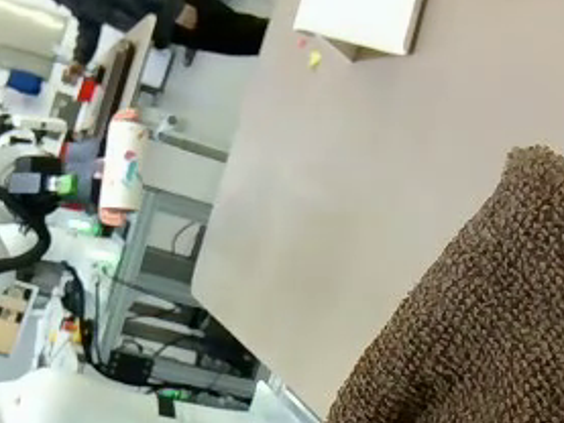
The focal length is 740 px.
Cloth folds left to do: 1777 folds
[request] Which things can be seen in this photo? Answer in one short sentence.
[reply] A textured cloth, a tabletop, a white box-like object, a pale cylinder with coloured marks, cables, metal framing and part of a person are in view.
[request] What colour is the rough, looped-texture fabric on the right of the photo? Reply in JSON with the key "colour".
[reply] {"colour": "brown"}
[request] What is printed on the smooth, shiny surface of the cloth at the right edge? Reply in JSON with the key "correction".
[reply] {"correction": "The cloth isn't smooth and shiny; it has a rough, looped texture, and no print is visible on it."}
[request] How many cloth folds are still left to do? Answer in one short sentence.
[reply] There are 1777 folds left to do.
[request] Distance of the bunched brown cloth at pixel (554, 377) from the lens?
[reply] 102 mm.
